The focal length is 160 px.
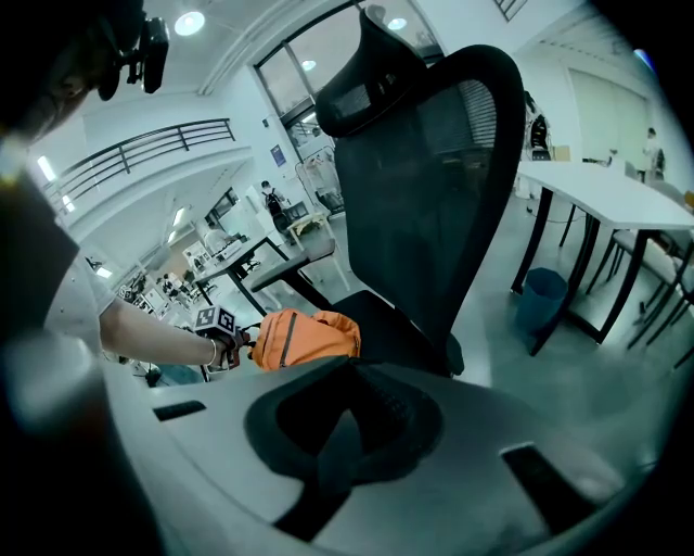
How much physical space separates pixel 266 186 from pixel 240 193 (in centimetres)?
135.3

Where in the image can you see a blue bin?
(540, 300)

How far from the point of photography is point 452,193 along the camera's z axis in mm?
198

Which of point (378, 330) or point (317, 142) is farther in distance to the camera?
point (317, 142)

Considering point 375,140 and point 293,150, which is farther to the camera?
point 293,150

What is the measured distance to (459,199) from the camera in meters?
0.192

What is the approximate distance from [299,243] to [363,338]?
127.8 cm

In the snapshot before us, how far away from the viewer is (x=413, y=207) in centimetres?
27.5

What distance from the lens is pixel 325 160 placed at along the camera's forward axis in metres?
2.867

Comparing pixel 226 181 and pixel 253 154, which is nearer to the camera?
pixel 253 154

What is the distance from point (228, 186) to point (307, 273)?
4.790 m

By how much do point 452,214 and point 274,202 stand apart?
4.108m

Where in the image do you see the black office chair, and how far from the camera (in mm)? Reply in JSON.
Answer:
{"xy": [424, 184], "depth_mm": 234}

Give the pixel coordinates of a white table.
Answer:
(607, 196)

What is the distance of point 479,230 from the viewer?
179 millimetres

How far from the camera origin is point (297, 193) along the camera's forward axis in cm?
354.4

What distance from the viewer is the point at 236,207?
12.856 feet

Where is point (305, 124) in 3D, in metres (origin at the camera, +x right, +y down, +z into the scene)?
(-0.945, -3.232, 2.777)

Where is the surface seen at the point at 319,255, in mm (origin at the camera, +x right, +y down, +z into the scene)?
(-237, -139, 1303)

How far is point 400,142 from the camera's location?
9.26 inches
